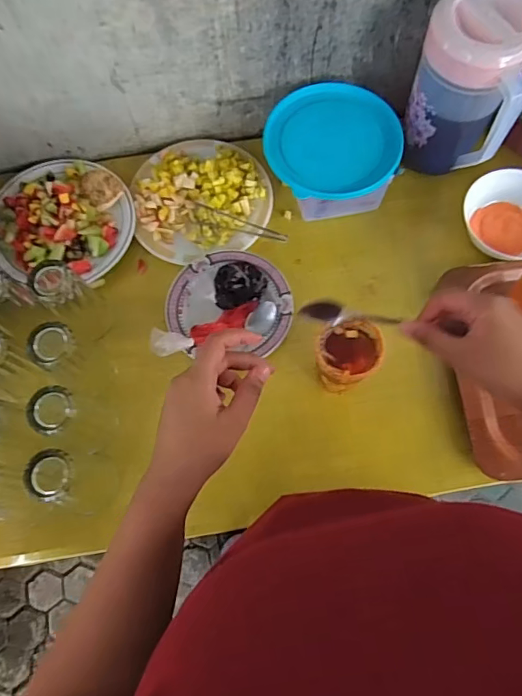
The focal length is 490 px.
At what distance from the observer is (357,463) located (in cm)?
65.0

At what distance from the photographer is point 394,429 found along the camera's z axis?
0.648 meters

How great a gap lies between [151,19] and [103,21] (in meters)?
0.058

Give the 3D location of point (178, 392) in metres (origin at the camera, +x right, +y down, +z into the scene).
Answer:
(-0.066, 0.036, 0.389)

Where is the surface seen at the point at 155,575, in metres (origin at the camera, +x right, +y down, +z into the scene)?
(-0.082, 0.178, 0.374)

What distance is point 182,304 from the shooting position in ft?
2.320

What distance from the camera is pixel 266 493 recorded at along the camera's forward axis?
652mm

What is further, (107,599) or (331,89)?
(331,89)

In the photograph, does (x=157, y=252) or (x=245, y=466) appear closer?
(x=245, y=466)

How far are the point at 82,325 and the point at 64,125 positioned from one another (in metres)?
0.318

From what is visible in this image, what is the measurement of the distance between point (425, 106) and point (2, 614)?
62.04 inches

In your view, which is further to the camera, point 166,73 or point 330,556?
point 166,73

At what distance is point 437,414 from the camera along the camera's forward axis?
0.647m

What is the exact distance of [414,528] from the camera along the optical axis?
0.916 feet

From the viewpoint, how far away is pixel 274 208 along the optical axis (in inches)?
30.23

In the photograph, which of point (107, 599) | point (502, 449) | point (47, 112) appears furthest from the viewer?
point (47, 112)

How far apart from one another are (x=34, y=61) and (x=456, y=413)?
71.7 centimetres

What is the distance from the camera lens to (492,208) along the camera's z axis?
753 mm

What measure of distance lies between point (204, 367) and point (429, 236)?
0.525 metres

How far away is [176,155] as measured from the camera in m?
0.784

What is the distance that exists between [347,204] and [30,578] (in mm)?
1306

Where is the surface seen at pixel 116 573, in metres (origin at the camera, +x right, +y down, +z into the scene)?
(-0.109, 0.172, 0.365)

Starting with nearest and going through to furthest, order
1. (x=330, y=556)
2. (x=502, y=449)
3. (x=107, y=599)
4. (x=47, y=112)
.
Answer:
(x=330, y=556) → (x=107, y=599) → (x=502, y=449) → (x=47, y=112)
